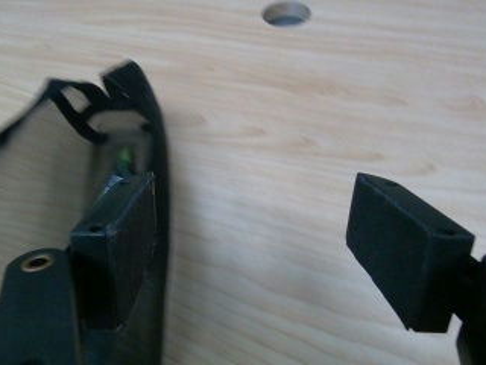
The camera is 0.19 m above the work surface.
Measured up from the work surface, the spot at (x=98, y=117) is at 0.02 m.
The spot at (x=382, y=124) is 0.00 m above the work surface.
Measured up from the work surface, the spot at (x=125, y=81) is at 0.06 m.
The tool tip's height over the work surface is 0.09 m.
